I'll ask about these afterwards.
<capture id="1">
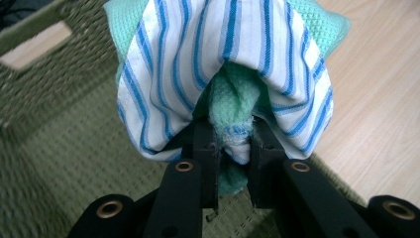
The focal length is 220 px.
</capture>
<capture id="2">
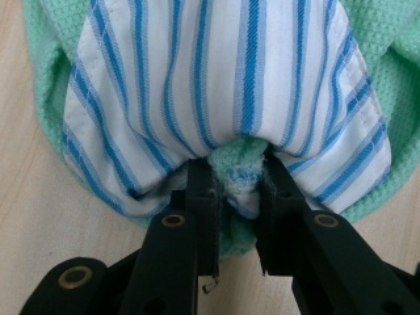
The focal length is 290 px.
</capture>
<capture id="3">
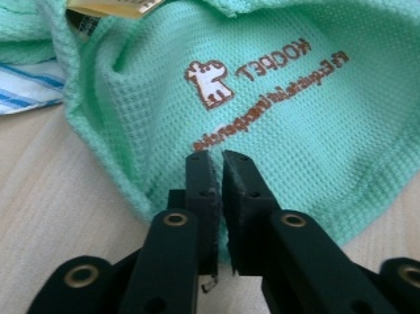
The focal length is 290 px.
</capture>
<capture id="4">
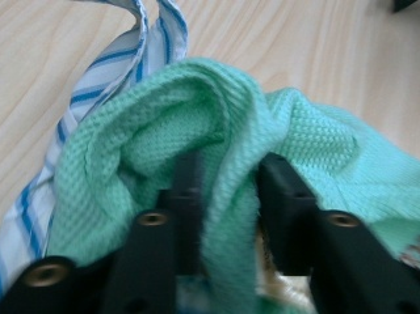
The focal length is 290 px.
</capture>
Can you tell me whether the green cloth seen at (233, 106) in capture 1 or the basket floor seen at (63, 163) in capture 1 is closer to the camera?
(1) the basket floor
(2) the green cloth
2
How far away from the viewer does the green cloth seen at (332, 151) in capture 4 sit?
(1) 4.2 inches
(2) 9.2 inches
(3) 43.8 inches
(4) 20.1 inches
1
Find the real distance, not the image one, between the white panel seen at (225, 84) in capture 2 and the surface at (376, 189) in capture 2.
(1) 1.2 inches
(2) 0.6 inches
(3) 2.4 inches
3
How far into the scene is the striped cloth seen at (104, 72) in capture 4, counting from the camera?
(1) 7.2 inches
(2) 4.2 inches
2
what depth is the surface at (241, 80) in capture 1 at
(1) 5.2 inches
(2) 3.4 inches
2
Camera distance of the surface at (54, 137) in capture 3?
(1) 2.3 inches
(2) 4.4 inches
2
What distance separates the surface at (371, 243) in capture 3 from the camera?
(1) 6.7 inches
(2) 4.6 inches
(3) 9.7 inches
2
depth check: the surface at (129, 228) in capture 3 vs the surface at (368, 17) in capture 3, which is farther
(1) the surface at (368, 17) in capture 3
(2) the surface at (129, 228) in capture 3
1
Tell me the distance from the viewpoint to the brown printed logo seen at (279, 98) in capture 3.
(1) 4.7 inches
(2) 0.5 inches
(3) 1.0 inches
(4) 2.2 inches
1
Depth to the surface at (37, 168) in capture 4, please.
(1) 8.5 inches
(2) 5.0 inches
2
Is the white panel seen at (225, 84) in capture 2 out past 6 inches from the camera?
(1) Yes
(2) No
2
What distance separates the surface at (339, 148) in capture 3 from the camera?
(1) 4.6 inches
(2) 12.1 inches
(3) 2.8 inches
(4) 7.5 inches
1
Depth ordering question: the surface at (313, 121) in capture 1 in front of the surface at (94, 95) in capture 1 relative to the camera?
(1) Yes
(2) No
1
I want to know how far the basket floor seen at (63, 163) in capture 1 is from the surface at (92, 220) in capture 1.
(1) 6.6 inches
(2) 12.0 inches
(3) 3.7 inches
2
